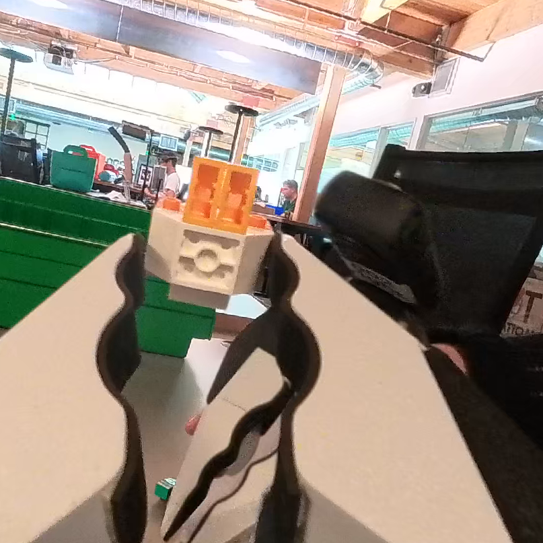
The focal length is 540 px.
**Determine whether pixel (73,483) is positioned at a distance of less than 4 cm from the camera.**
no

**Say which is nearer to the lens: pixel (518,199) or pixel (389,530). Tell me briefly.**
Between pixel (518,199) and pixel (389,530), the lens is nearest to pixel (389,530).

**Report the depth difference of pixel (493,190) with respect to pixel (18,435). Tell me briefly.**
The depth of pixel (493,190) exceeds that of pixel (18,435) by 92.4 cm.

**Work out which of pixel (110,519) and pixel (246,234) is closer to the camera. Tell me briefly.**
Weighing pixel (110,519) against pixel (246,234) for camera distance, the nearer is pixel (110,519).

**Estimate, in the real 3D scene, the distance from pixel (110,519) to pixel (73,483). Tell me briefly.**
distance from pixel (110,519) to pixel (73,483) is roughly 0.7 cm

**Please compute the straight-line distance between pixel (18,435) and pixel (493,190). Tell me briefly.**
Pixel (493,190) lies at a distance from pixel (18,435) of about 102.4 cm.

